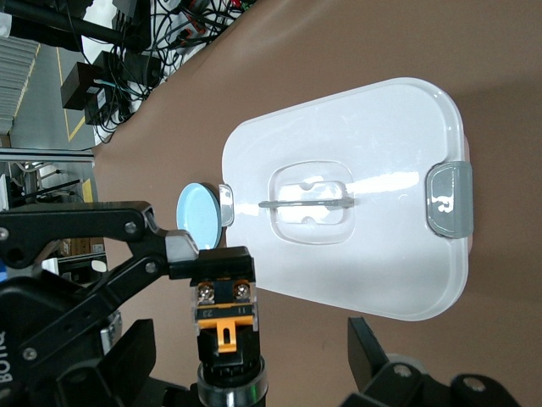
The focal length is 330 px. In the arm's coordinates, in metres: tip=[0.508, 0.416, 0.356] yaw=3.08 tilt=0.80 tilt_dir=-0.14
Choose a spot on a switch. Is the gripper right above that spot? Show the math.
Switch: at (224, 326)
Going straight down, the gripper lands at: (251, 324)
Error right in the image: about 0.013 m (measured parallel to the ground, though from here the point appears left of the landing spot)
Error up in the image: about 0.011 m
Image right, in the arm's axes = (cos(yaw), sin(yaw)) = (cos(3.08), sin(3.08)) = (-0.998, 0.062)
Image up, in the arm's axes = (-sin(yaw), cos(yaw)) = (-0.062, -0.998)
Move = error right * image right + error up * image up = 0.013 * (-0.998, 0.062) + 0.011 * (-0.062, -0.998) = (-0.014, -0.010) m
New position = tip + move = (0.508, 0.416) + (-0.014, -0.010) = (0.494, 0.406) m
Distance to move = sqrt((-0.014)^2 + (-0.010)^2) = 0.017 m
Lined up (within 0.02 m)? 0.017 < 0.02, so yes
